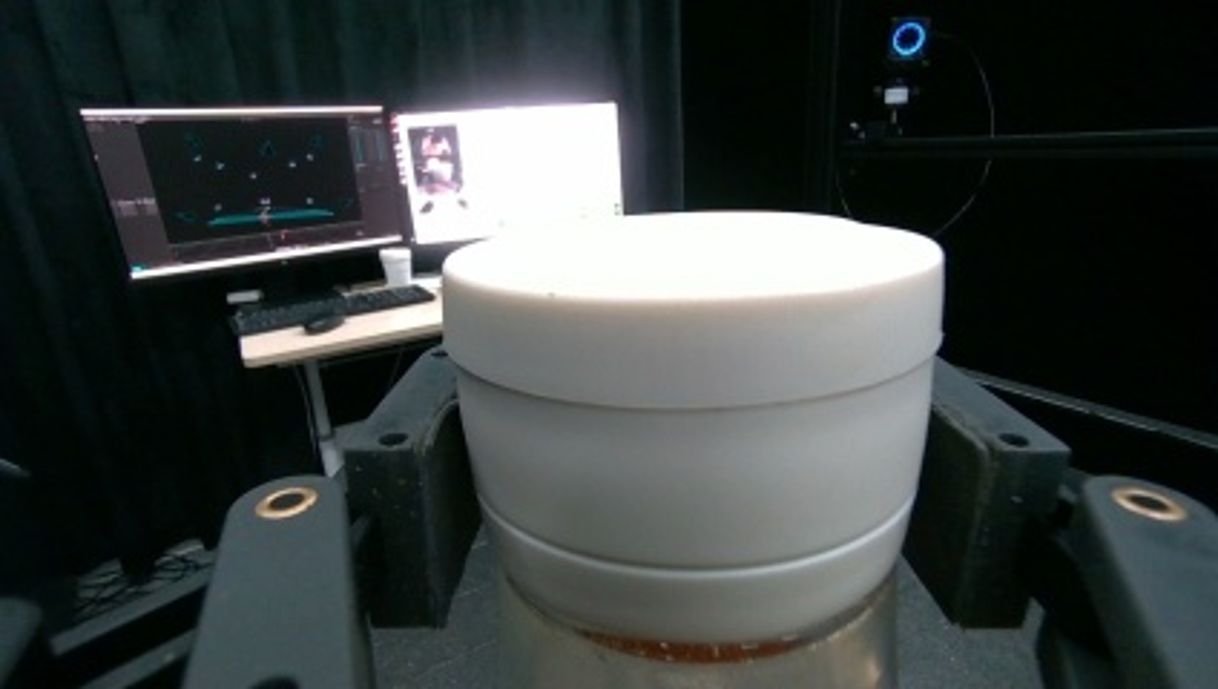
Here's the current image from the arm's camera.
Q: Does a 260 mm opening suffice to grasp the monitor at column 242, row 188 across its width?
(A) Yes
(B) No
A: (B) No
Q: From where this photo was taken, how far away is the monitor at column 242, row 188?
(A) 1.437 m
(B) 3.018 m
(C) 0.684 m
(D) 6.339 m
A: (A) 1.437 m
